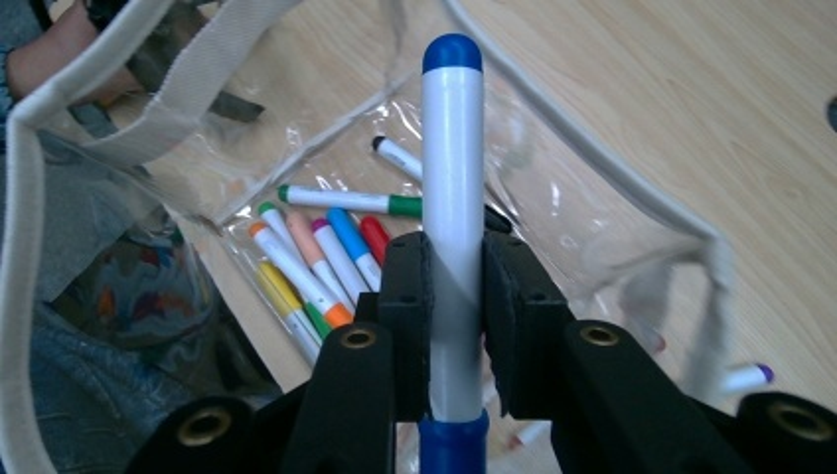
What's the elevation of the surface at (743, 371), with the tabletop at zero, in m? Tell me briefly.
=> Its height is 0.016 meters.
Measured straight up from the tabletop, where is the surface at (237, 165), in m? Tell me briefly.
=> It's 0.015 meters up.
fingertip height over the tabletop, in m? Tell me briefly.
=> The tips are 0.233 meters up.
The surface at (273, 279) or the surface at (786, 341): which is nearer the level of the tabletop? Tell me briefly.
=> It's the surface at (786, 341).
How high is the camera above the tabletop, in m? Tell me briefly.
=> It's 0.344 meters up.
